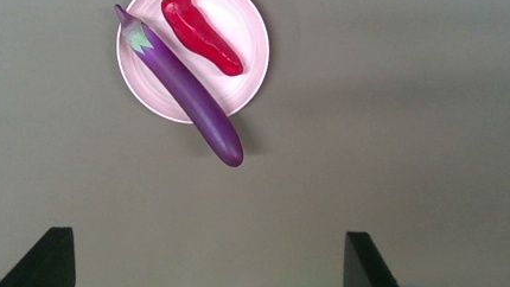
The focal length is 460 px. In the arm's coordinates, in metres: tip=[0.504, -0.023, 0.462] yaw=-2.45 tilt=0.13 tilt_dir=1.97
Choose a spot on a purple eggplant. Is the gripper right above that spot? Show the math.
Purple eggplant: at (189, 91)
Where the gripper would land: (243, 58)
Gap right in the picture ≈ -0.067 m
Gap up in the picture ≈ -0.034 m
Picture right, in the arm's axes = (cos(yaw), sin(yaw)) = (cos(-2.45), sin(-2.45)) = (-0.770, -0.638)
Picture up, in the arm's axes = (-sin(yaw), cos(yaw)) = (0.638, -0.770)
Move = gap right × picture right + gap up × picture up = -0.067 × (-0.770, -0.638) + (-0.034) × (0.638, -0.770) = (0.030, 0.069) m
New position = tip + move = (0.504, -0.023) + (0.030, 0.069) = (0.534, 0.046) m
Distance to move = √(0.030² + 0.069²) = 0.075 m
Lined up (within 0.02 m)? 0.075 ≥ 0.02, so no
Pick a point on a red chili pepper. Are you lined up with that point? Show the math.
Red chili pepper: at (196, 34)
Where the gripper would land: (243, 58)
Gap right in the picture ≈ -0.057 m
Gap up in the picture ≈ 0.037 m
Picture right, in the arm's axes = (cos(yaw), sin(yaw)) = (cos(-2.45), sin(-2.45)) = (-0.770, -0.638)
Picture up, in the arm's axes = (-sin(yaw), cos(yaw)) = (0.638, -0.770)
Move = gap right × picture right + gap up × picture up = -0.057 × (-0.770, -0.638) + 0.037 × (0.638, -0.770) = (0.067, 0.008) m
New position = tip + move = (0.504, -0.023) + (0.067, 0.008) = (0.571, -0.015) m
Distance to move = √(0.067² + 0.008²) = 0.067 m
Lined up (within 0.02 m)? 0.067 ≥ 0.02, so no
